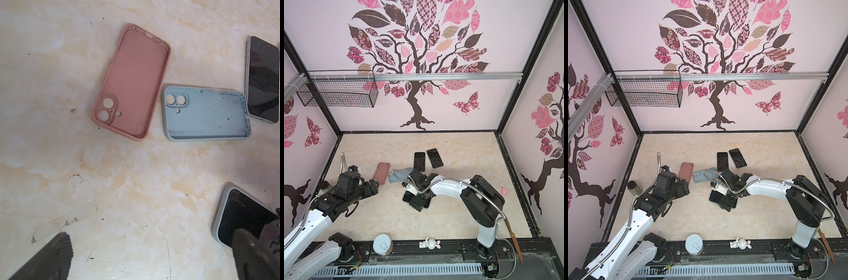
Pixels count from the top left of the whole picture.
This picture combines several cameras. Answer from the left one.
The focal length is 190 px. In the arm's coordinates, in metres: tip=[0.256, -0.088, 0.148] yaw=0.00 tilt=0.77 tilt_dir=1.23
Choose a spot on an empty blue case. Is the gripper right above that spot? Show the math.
Empty blue case: at (207, 113)
Where the gripper would land: (112, 213)
Offset right in the picture ≈ 0.138 m
Offset up in the picture ≈ 0.130 m
Picture right, in the arm's axes = (cos(yaw), sin(yaw)) = (cos(0.00), sin(0.00)) = (1.000, 0.000)
Picture up, in the arm's axes = (-sin(yaw), cos(yaw)) = (0.000, 1.000)
Move = offset right × picture right + offset up × picture up = 0.138 × (1.000, 0.000) + 0.130 × (0.000, 1.000) = (0.138, 0.130) m
New position = tip + move = (0.256, -0.088) + (0.138, 0.130) = (0.394, 0.042) m
Distance to move = √(0.138² + 0.130²) = 0.190 m
Lined up (within 0.02 m)? 0.190 ≥ 0.02, so no
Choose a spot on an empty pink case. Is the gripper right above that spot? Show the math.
Empty pink case: at (131, 82)
Where the gripper would land: (112, 213)
Offset right in the picture ≈ 0.019 m
Offset up in the picture ≈ 0.158 m
Picture right, in the arm's axes = (cos(yaw), sin(yaw)) = (cos(0.00), sin(0.00)) = (1.000, 0.000)
Picture up, in the arm's axes = (-sin(yaw), cos(yaw)) = (0.000, 1.000)
Move = offset right × picture right + offset up × picture up = 0.019 × (1.000, 0.000) + 0.158 × (0.000, 1.000) = (0.019, 0.158) m
New position = tip + move = (0.256, -0.088) + (0.019, 0.158) = (0.275, 0.070) m
Distance to move = √(0.019² + 0.158²) = 0.159 m
Lined up (within 0.02 m)? 0.159 ≥ 0.02, so no
